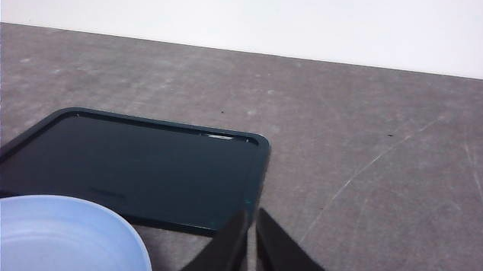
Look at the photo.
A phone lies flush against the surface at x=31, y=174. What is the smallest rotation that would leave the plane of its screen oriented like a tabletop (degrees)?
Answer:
about 3 deg
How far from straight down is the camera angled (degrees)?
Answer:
about 59 deg
